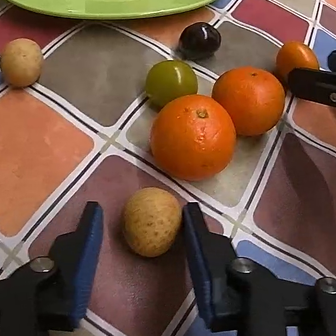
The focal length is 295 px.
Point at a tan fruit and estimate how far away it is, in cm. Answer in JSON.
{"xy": [152, 228], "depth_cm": 10.9}
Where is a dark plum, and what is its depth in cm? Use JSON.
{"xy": [199, 41], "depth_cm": 17.8}
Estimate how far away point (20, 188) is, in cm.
13.4
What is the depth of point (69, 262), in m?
0.084
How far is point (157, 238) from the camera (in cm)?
10.9
